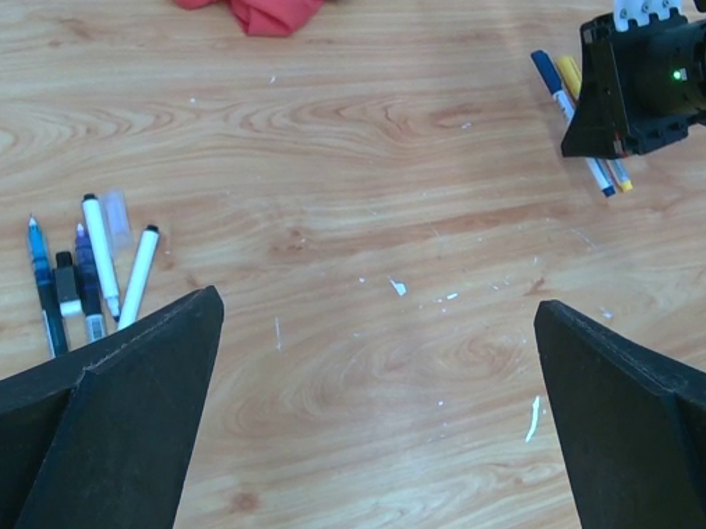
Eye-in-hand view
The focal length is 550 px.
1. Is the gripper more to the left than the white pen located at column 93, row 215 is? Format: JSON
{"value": false}
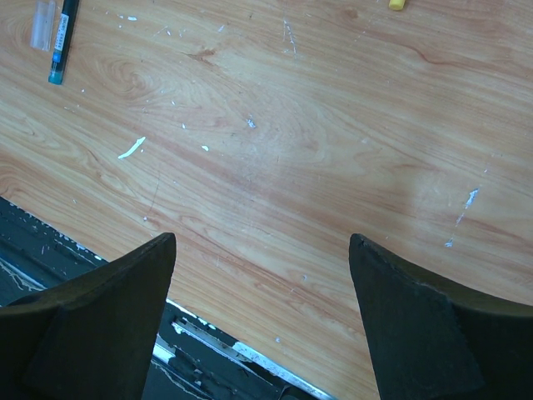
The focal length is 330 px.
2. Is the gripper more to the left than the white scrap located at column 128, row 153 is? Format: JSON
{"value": false}
